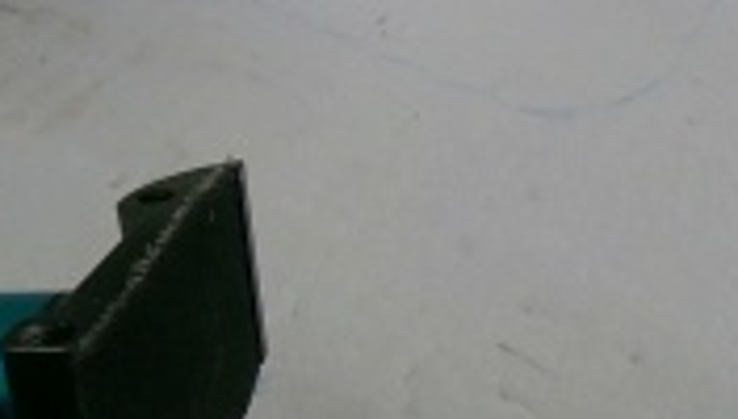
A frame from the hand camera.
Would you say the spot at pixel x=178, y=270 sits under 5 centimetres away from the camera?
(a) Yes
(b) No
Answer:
(b)
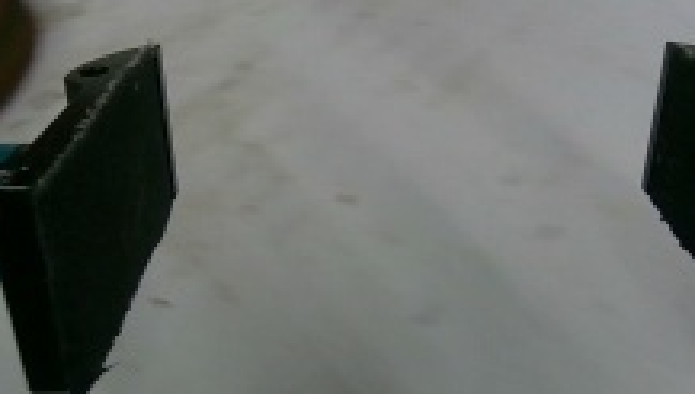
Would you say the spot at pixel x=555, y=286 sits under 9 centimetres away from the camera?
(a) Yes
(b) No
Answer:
(b)
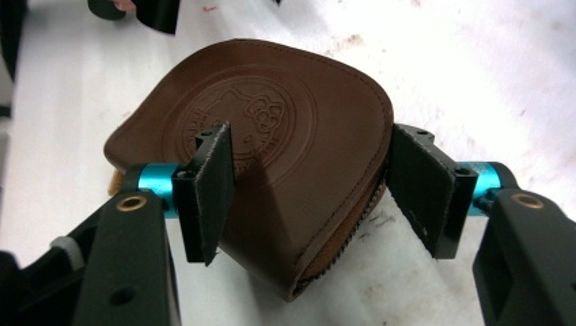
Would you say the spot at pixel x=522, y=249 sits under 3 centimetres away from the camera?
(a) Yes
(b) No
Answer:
(b)
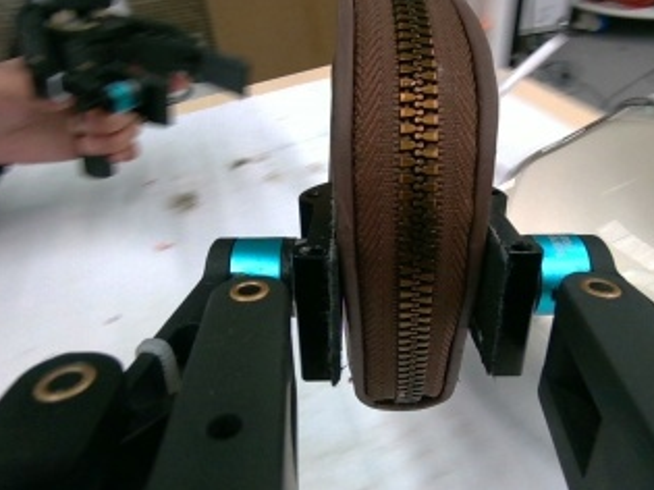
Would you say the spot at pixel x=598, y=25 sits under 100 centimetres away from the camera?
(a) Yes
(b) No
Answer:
(b)
